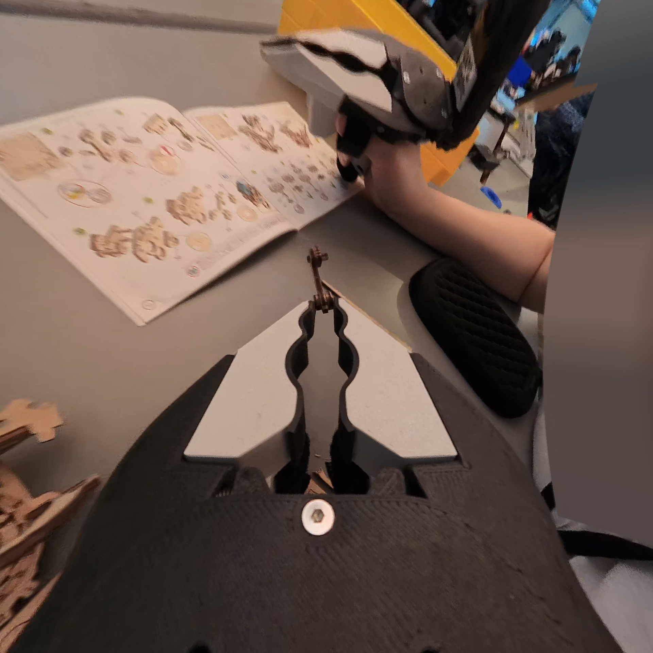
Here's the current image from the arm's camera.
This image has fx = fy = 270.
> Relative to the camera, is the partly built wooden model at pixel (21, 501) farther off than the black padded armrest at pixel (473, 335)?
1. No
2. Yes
1.
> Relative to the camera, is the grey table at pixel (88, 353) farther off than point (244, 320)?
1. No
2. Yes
1.
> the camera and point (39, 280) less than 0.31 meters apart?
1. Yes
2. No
1.
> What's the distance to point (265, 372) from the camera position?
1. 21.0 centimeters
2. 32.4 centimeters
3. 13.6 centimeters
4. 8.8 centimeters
4.
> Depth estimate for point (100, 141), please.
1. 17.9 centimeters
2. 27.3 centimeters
1.
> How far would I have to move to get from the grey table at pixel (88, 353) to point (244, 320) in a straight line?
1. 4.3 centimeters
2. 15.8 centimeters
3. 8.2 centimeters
3.
